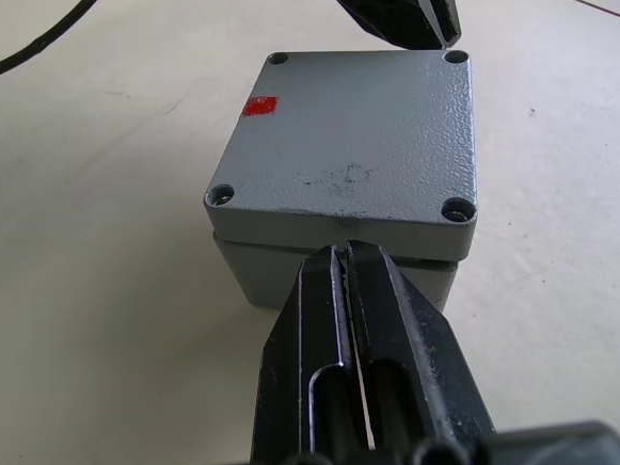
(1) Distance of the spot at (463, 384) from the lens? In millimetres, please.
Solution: 61 millimetres
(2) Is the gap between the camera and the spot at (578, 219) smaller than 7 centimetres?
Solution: Nope
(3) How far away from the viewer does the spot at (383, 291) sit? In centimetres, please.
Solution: 7.7 centimetres
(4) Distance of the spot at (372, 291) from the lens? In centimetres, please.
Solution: 7.8 centimetres
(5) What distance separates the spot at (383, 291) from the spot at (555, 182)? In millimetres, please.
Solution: 153 millimetres
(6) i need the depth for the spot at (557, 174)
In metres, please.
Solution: 0.193 metres
